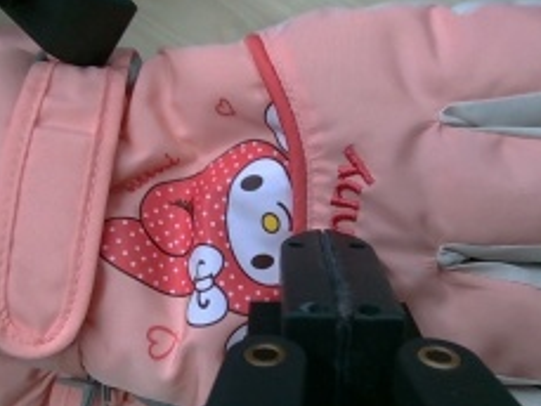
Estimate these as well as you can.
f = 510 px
depth of the surface at 242,274
[centimeters]
Answer:
about 11.7 centimetres
Between the surface at 242,274 and the surface at 494,270, what's the distance in centimeters?
Answer:
about 5.3 centimetres
How far from the camera would you say the surface at 279,185 is in centimeters?
Answer:
about 11.8 centimetres
